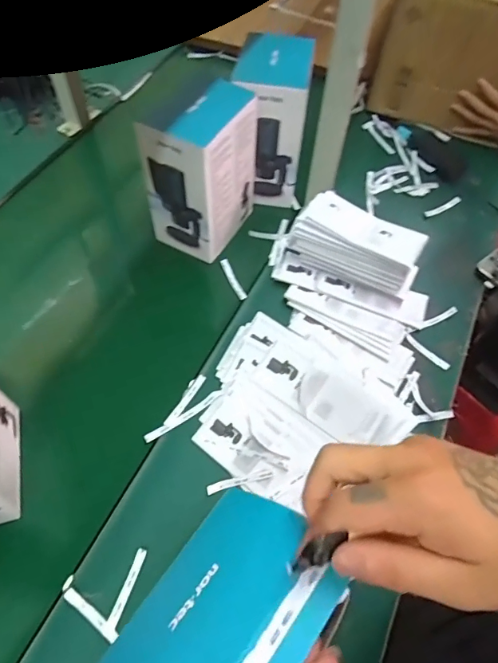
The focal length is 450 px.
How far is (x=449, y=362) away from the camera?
2.237 ft

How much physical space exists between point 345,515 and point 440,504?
0.146ft

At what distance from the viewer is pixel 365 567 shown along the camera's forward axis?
0.219 meters

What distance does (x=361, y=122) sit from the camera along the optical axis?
0.982 m

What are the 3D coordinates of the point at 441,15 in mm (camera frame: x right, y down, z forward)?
(333, -547, 779)

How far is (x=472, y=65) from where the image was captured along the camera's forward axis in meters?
0.846

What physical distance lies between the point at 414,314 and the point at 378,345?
94 mm

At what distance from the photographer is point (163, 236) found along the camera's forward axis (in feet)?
2.563

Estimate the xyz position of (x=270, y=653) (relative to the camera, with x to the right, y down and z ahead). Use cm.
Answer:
(1.1, 16.2, 22.6)

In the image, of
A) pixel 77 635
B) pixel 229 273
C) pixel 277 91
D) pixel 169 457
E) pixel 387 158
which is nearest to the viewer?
pixel 77 635

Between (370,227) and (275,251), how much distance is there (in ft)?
0.541

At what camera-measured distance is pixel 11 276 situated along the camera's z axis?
132.7 centimetres

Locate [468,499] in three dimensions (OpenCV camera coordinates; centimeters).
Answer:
(10.2, 7.8, 20.9)

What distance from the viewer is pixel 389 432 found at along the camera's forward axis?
0.589m

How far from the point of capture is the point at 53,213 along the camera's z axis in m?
1.356

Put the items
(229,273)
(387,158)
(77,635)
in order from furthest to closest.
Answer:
1. (387,158)
2. (229,273)
3. (77,635)

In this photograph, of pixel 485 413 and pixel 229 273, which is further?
pixel 485 413

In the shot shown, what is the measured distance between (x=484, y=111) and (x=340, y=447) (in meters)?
0.915

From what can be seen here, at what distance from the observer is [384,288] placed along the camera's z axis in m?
0.726

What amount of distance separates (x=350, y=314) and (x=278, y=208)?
0.267m

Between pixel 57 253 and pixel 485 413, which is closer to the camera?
pixel 485 413

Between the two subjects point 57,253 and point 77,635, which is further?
point 57,253

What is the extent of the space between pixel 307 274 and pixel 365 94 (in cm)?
55.0
